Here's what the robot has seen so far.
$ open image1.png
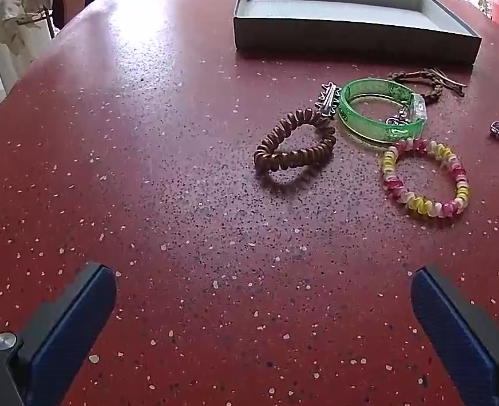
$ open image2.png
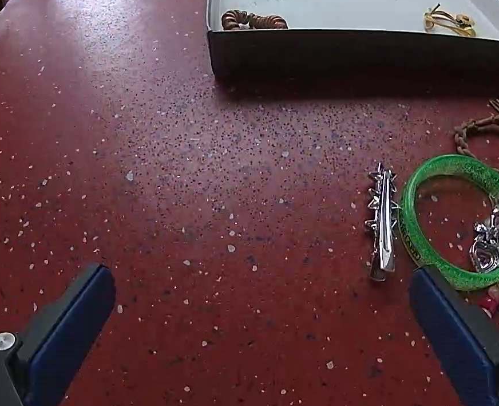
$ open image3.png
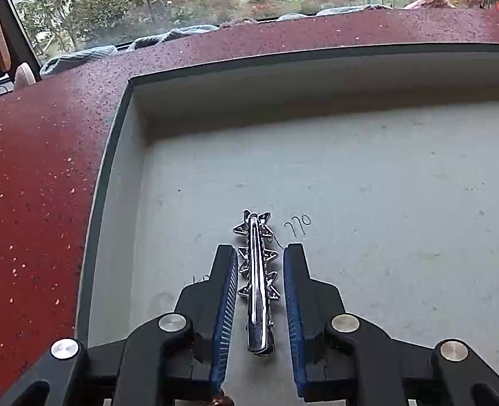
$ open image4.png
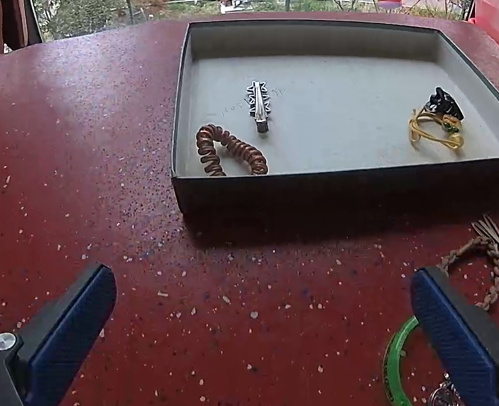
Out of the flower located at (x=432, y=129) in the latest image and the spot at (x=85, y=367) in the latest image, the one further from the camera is the flower located at (x=432, y=129) in the latest image.
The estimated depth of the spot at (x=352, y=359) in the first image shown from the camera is 146 millimeters.
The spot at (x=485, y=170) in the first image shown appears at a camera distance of 222 millimeters.
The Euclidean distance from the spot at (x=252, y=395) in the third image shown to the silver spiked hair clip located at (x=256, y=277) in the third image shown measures 48 millimeters.
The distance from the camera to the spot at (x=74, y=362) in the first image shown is 81 millimeters.
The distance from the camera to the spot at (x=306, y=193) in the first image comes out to 215 millimeters.
